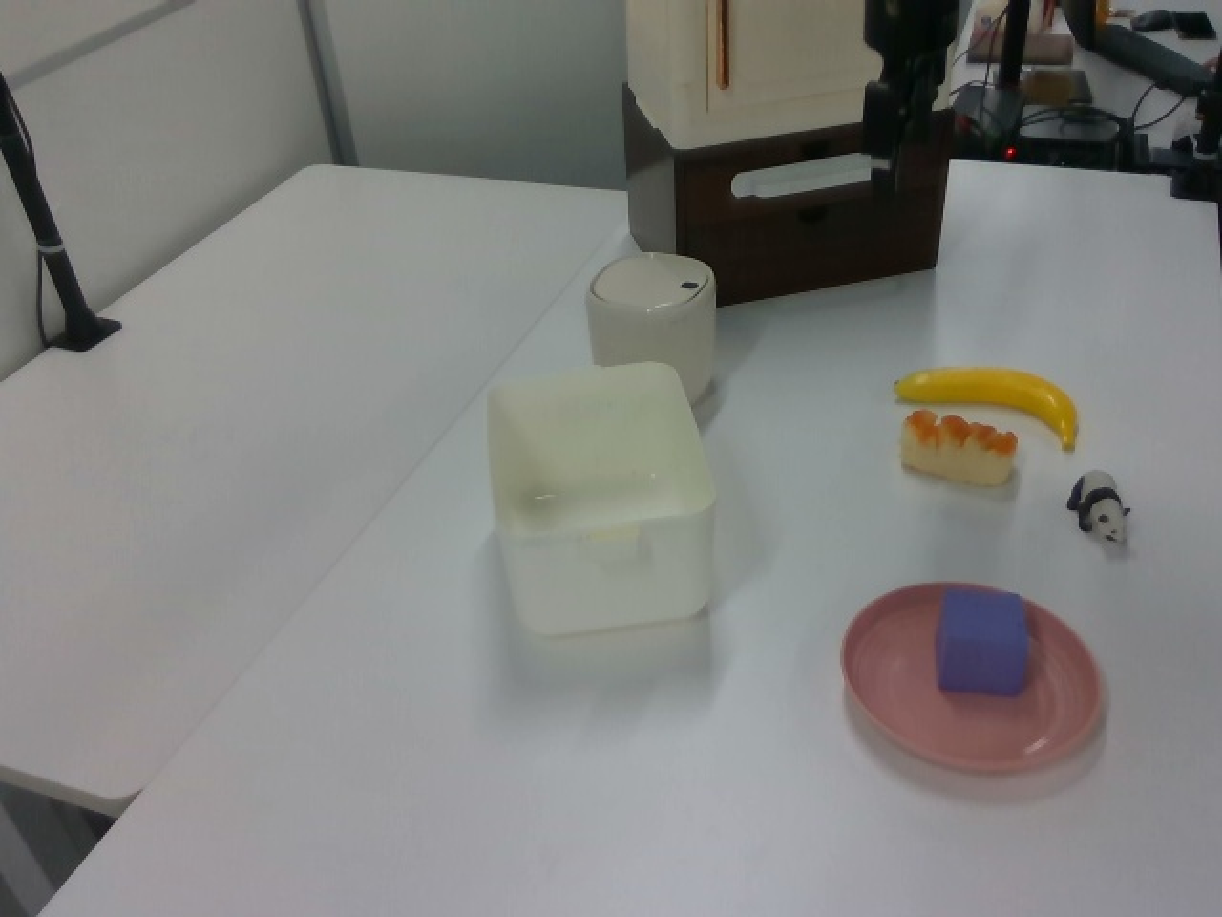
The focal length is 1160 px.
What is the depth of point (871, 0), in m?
0.925
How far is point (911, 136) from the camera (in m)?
1.062
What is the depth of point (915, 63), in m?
0.955
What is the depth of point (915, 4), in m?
0.903
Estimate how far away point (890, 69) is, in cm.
94.4
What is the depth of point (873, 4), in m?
0.925
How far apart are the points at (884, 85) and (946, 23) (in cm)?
6.5
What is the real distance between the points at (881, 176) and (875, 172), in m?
0.006
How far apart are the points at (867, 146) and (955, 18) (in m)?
0.117
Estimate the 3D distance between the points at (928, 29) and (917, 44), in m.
0.014
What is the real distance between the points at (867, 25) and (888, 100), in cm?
6.8
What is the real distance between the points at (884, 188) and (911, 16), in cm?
14.3
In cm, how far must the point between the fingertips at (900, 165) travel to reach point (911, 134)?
4.5
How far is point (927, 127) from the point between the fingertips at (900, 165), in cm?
4.8
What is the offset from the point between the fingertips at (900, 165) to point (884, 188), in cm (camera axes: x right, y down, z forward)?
-2.3, 3.0, -4.1
